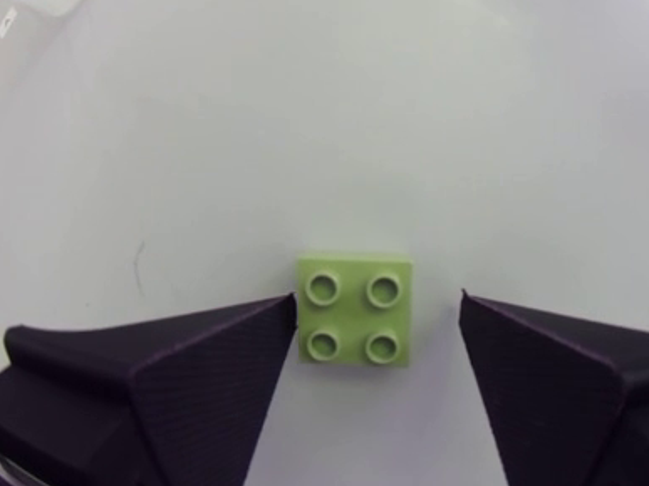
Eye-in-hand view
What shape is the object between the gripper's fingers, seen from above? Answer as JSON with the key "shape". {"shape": "square"}
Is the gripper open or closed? The gripper is open.
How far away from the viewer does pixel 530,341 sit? About 6.4 cm
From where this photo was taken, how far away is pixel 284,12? About 11.7 cm
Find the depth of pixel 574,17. About 10.1 cm
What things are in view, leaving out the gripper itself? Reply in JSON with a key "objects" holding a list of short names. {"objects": ["green toy brick", "white surface"]}
